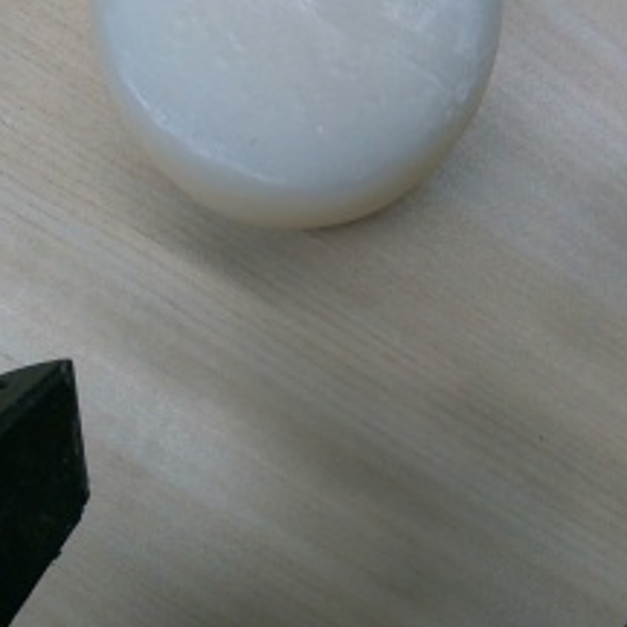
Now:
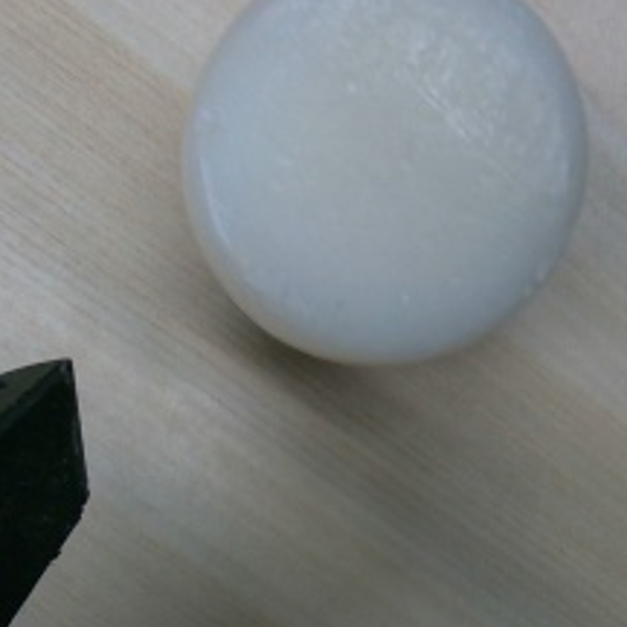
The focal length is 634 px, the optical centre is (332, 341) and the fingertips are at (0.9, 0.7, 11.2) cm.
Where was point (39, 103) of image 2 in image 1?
out of view
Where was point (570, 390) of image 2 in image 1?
[532, 264]
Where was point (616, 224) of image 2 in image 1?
[559, 86]
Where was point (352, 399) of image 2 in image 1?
[308, 289]
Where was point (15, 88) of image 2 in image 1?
out of view
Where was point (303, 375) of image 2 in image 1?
[254, 269]
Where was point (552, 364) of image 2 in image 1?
[510, 238]
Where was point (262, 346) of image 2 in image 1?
[208, 240]
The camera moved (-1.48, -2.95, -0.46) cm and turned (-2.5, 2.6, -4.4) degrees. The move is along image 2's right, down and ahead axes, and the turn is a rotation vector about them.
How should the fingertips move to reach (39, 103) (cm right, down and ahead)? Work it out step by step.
Same point in image 1: out of view, so can't triangulate
Estimated depth ≈ 12.7 cm
Right of the camera = (x - centre x) * depth / focal length = (39 - 332) * 12.7 / 634 = -5.9 cm
Down from the camera = (y - centre y) * depth / focal length = (103 - 341) * 12.7 / 634 = -4.8 cm
Offset = (right, down, depth) - fingertips = (-5.9, -4.8, 12.7) - (0.9, 0.7, 11.2) = (-6.8, -5.5, 1.5) cm
Would the fingertips close on that exact spot? no
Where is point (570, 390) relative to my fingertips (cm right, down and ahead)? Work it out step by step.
Same point in image 1: (532, 264)
Lens distortion: small
Without the rotation = (532, 264) rotated by (2.5, -2.6, 4.4) degrees = (508, 251)
Parallax in y = 251 - 390 = -139 px
Pixels from centre = 251 - 341 = -90 px
Depth = (focal length * move down - pixels from centre * move ahead) / parallax = (634 * (-2.95) - (-90) * (-0.46)) / (-139) = (-1870.3 - 41.4) / (-139) = -1911.7 / (-139) = 13.8 cm
Right of the camera = (x - centre x) * depth / focal length = (570 - 332) * 13.8 / 634 = 5.2 cm
Down from the camera = (y - centre y) * depth / focal length = (390 - 341) * 13.8 / 634 = 1.1 cm
Offset = (right, down, depth) - fingertips = (5.2, 1.1, 13.8) - (0.9, 0.7, 11.2) = (4.3, 0.4, 2.6) cm
Would the fingertips close on that exact spot? no
